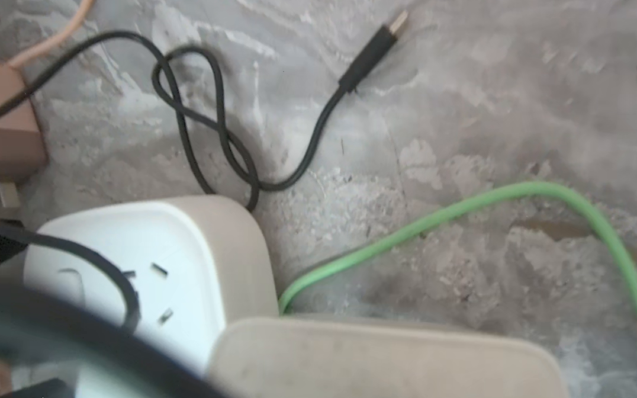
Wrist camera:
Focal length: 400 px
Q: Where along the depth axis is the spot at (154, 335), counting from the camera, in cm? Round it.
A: Around 14cm
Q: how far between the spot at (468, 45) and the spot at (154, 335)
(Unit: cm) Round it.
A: Around 13cm
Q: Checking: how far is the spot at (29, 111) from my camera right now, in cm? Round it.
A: Around 20cm
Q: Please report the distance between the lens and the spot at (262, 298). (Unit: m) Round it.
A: Around 0.14m
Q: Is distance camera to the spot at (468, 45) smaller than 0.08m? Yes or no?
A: No
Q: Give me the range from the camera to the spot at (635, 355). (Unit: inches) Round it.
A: Around 4in
